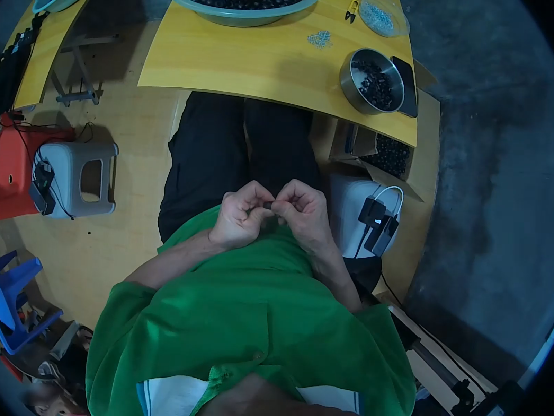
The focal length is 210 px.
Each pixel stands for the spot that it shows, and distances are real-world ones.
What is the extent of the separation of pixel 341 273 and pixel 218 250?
19.3cm

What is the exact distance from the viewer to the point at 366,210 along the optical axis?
0.60 metres

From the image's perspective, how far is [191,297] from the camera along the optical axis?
0.20m

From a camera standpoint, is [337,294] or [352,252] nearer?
[337,294]

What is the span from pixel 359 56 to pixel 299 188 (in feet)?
1.06

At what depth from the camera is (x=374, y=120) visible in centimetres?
37.3

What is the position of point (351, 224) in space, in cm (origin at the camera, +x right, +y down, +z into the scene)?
(22.9, 5.1, 62.3)

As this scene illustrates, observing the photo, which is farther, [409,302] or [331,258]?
[409,302]

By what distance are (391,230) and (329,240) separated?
1.430ft

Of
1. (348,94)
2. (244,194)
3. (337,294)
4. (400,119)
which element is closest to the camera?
(244,194)

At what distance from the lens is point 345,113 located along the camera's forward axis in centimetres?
35.7

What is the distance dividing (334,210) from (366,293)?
0.55 metres

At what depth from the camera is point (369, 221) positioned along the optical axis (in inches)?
23.86

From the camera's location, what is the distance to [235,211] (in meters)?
0.27

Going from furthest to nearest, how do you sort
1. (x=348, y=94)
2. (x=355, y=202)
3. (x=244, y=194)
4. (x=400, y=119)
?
(x=355, y=202)
(x=400, y=119)
(x=348, y=94)
(x=244, y=194)

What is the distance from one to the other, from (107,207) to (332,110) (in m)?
0.86

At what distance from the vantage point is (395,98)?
339 millimetres

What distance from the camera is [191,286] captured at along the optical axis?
0.22 meters

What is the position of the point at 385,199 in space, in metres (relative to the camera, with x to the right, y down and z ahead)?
(0.357, -0.024, 0.633)

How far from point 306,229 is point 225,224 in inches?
4.19

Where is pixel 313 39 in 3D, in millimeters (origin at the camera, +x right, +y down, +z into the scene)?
(78, -325, 317)

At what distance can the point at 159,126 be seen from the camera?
0.73m

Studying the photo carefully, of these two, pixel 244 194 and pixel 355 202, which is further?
pixel 355 202
